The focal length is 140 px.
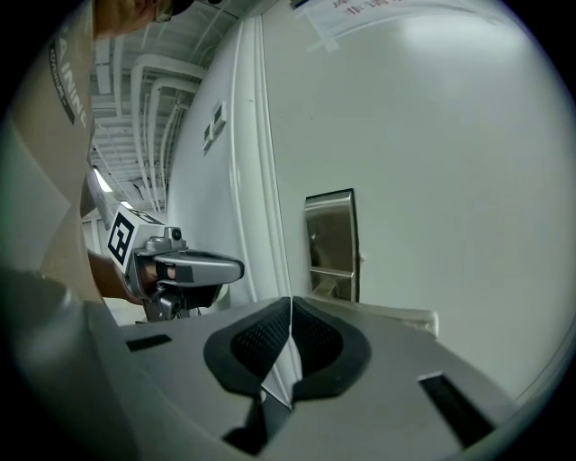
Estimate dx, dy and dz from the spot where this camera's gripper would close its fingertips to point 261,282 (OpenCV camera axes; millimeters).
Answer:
(-57, 57, 173)

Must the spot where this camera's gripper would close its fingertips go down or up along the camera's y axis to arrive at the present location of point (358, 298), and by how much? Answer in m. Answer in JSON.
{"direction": "down", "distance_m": 0.039}

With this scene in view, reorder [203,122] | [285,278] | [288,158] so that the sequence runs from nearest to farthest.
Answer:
1. [288,158]
2. [285,278]
3. [203,122]

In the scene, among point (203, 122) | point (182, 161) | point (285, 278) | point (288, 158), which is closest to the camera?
point (288, 158)

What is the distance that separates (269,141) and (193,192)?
0.640 m

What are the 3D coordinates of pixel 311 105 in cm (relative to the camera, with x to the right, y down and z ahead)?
(3.2, -19.2, 16.4)

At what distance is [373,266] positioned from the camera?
0.149 metres

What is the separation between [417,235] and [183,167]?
1.354 meters

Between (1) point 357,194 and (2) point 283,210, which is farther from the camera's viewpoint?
(2) point 283,210

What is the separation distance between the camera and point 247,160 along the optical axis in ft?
0.829

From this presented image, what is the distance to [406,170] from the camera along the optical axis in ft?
0.366

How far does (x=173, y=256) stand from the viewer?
0.131 meters

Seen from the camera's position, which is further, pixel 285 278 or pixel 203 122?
pixel 203 122

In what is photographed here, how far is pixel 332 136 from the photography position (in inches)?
6.18

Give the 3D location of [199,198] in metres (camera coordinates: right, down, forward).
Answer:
(-0.436, -0.155, 0.568)

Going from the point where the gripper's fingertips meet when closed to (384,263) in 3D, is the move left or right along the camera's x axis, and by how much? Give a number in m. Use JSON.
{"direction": "right", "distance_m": 0.117}

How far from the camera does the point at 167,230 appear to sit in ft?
0.523

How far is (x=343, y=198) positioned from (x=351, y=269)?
0.088 m

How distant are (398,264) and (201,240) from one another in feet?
2.546

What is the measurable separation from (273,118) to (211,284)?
0.961 feet

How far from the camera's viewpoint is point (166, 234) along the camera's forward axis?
15.7 centimetres

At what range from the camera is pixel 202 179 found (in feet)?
1.696

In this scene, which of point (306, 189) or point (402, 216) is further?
point (306, 189)

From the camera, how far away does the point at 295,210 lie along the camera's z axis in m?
0.217

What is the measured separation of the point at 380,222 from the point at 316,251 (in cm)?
9.1

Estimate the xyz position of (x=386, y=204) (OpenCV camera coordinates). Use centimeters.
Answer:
(10.6, -2.9, 13.2)

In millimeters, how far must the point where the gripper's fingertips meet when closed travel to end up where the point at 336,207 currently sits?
118
